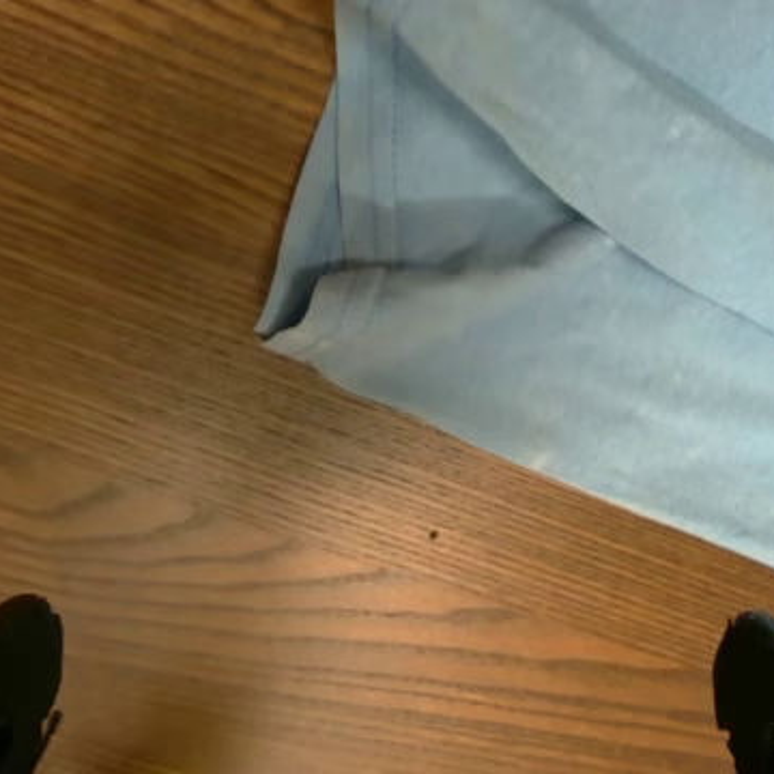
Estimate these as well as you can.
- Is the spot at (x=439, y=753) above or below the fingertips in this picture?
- In the picture, the spot at (x=439, y=753) is below the fingertips.
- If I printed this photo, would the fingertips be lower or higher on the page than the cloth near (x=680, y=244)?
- In the photo, the fingertips appear lower than the cloth near (x=680, y=244).
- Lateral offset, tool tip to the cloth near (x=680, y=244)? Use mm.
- Roughly 79 millimeters right for the cloth near (x=680, y=244).
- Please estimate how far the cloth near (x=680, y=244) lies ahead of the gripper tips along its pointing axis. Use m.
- Roughly 0.119 meters.
